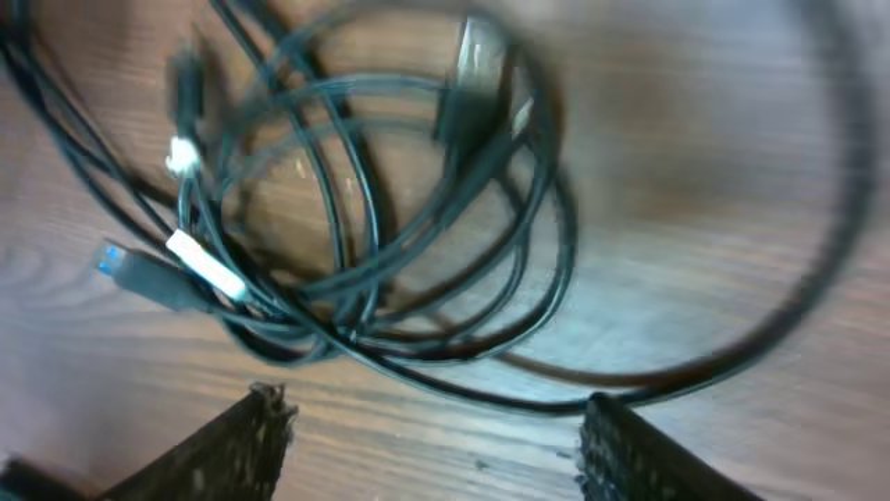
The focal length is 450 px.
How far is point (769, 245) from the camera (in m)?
0.118
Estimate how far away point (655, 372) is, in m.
0.142
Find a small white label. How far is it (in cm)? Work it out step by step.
Position in the image: (184, 245)
Edge pixels: (171, 236), (243, 297)
Apparent span = sqrt((243 - 171)**2 + (297 - 236)**2) = 94 px
True span ~ 4.0 cm
Depth = focal length * true span / apparent span = 450 * 4.0 / 94 = 19.1 cm
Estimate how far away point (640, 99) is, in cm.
11.8
